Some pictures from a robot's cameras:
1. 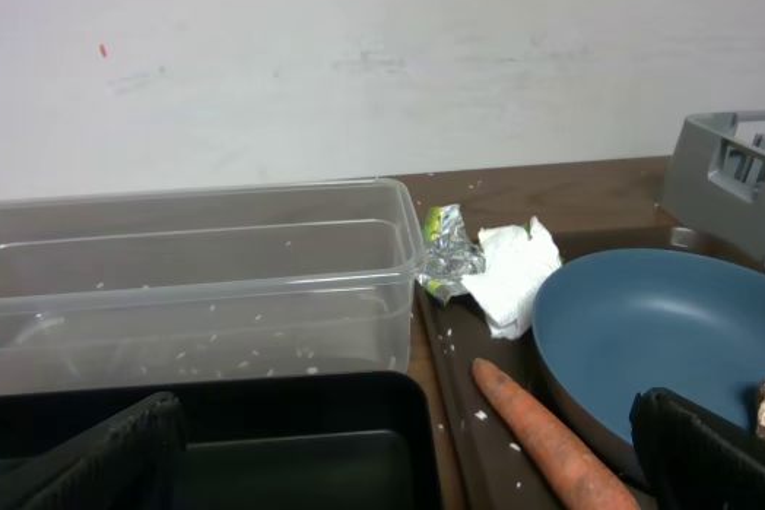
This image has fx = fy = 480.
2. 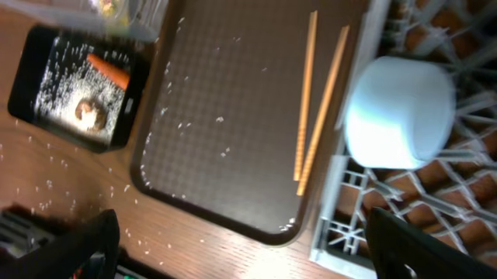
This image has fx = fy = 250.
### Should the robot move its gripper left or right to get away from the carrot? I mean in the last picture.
Right.

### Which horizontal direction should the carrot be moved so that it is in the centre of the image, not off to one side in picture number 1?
Left.

